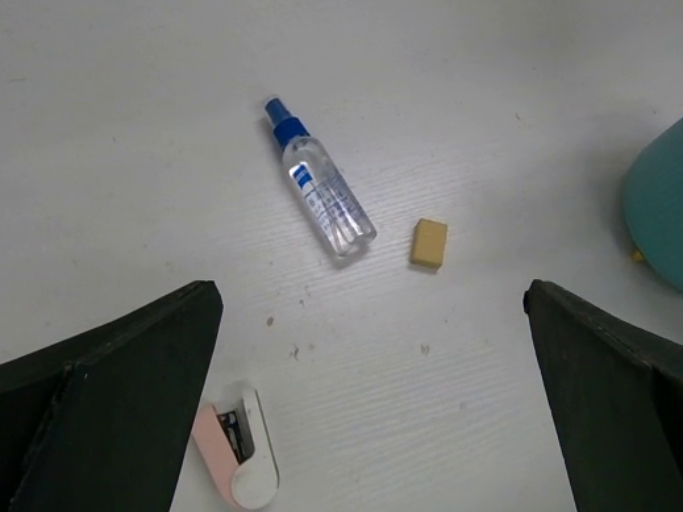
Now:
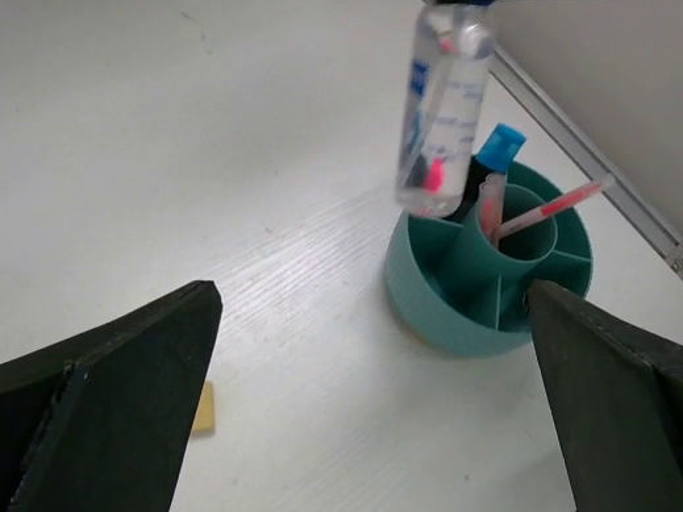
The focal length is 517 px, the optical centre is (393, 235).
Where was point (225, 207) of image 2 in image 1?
[485, 84]
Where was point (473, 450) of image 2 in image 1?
hidden
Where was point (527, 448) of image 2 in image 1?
out of view
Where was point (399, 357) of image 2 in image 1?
[614, 271]
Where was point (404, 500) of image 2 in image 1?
hidden
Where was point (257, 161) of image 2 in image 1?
[520, 53]
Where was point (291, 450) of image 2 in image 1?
[501, 314]
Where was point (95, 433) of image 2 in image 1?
on the gripper
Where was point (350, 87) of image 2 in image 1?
[618, 14]
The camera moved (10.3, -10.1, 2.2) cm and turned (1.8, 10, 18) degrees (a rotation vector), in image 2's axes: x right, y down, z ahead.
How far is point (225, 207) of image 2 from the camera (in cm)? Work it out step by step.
In image 1: (485, 84)
Lens distortion: small
With the camera's turn undone = (485, 84) rotated by (-1.8, -10, -18) degrees = (347, 96)
Disparity in x = 347 − 225 = 122 px
Pixels from centre = 347 − 393 = -46 px
Depth = (focal length × move right − pixels from centre × move ahead) ÷ disparity = (517 × 10.3 − (-46) × 2.2) ÷ 122 = (5325.1 − (-101.2)) ÷ 122 = 5426.3 ÷ 122 = 44.5 cm
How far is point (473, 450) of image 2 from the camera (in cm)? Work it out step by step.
In image 1: hidden, so can't triangulate
Depth by eye ≈ 39.9 cm
